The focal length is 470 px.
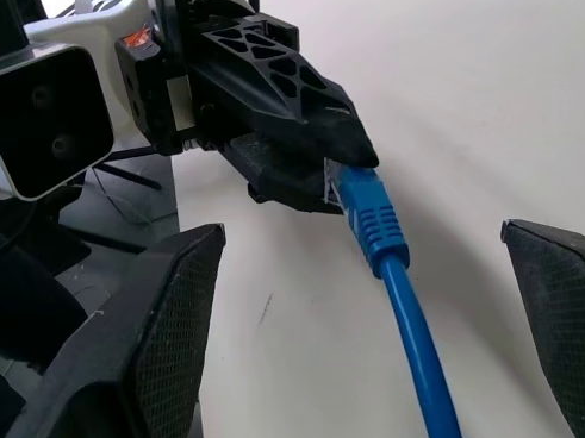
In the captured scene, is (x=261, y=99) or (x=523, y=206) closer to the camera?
(x=261, y=99)

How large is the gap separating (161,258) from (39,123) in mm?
105

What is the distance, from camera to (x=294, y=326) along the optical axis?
21.5cm

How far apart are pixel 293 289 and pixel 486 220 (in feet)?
0.309

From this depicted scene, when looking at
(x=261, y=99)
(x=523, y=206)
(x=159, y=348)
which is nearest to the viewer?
(x=159, y=348)

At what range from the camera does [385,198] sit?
0.120 meters

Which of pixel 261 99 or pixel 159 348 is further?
pixel 261 99

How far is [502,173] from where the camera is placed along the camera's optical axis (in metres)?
0.205

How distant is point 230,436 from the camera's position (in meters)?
0.197

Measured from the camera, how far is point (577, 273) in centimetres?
7.3

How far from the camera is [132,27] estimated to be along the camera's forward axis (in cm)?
18.2

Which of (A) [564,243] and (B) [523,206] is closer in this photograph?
(A) [564,243]

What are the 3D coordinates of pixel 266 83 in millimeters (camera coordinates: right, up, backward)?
(-8, 39, -135)

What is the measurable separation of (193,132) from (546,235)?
0.131 m

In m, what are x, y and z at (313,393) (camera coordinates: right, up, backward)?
(0.009, -0.069, -0.190)

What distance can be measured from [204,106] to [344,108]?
0.199 ft

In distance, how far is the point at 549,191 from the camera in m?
0.188

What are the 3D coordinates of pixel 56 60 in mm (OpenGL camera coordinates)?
(-77, 52, -154)

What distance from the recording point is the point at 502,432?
14.5 cm

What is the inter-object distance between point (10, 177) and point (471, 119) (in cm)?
20.2

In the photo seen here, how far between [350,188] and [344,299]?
9.8cm

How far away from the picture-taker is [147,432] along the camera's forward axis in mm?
64

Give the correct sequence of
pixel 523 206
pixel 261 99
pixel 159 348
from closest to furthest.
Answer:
pixel 159 348 → pixel 261 99 → pixel 523 206
